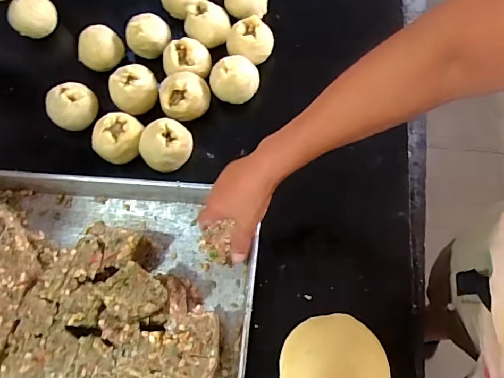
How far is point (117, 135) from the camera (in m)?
0.601
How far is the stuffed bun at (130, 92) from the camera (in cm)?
66.6
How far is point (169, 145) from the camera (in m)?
0.587
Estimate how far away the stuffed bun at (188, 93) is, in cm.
65.1
